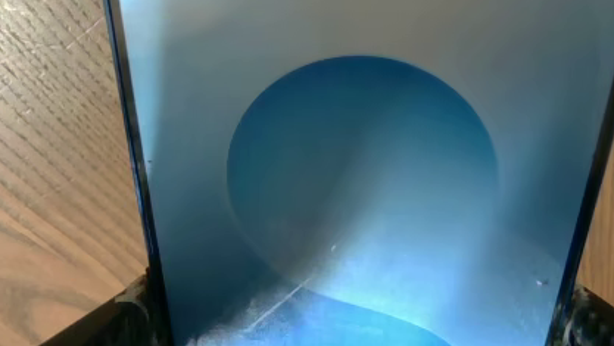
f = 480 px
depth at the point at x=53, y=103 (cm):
19.1
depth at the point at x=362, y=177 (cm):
7.8
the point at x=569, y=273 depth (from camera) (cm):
8.2
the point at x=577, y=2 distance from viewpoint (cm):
6.2
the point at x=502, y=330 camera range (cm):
8.9
